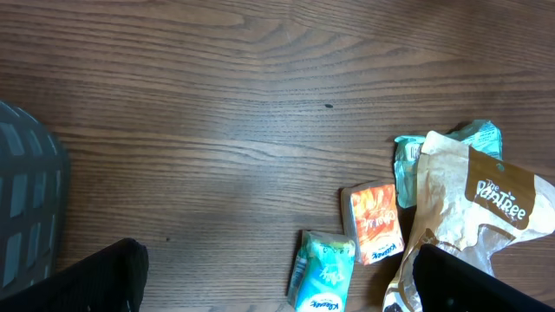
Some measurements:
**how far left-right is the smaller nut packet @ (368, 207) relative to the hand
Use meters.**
0.089 m right

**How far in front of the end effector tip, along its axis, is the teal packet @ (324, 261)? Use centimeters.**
11.9 cm

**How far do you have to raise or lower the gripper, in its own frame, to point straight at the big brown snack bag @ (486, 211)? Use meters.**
0.086 m down

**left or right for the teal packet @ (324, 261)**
right

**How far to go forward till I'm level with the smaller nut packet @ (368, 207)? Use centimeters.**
15.7 cm

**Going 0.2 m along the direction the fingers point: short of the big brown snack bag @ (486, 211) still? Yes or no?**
no

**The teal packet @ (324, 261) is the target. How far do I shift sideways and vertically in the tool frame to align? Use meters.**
0.043 m right / 0.128 m down

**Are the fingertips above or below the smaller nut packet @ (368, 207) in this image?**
below

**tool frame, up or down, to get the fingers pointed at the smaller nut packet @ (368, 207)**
down

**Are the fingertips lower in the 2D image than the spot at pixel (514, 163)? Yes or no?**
yes

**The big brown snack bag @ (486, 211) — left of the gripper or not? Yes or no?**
no

